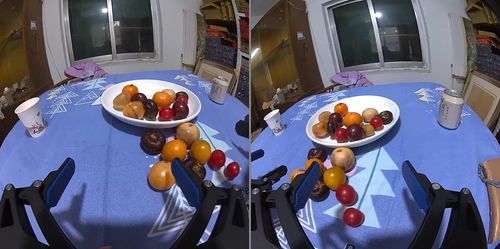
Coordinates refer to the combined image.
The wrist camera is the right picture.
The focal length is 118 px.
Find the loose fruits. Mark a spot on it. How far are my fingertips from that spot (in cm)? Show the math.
Where the fingertips would meet: at (362, 163), depth ≈ 12.9 cm
Loose fruits: at (342, 158), depth ≈ 19.6 cm
Forward = object depth - fingertip depth = 19.6 - 12.9 = 6.7 cm
Right of the fingertips ≈ -3.3 cm
Down from the fingertips ≈ 1.1 cm
Distance = √(forward² + right² + down²) = √(6.7² + (-3.3)² + 1.1²) = 7.5 cm
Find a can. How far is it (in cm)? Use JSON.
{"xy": [450, 111], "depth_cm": 21.7}
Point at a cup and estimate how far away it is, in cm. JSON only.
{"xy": [274, 122], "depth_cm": 35.0}
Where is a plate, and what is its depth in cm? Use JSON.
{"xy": [391, 107], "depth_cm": 32.8}
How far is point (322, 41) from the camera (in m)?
1.122
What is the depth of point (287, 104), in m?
1.110
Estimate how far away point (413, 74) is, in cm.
116.7
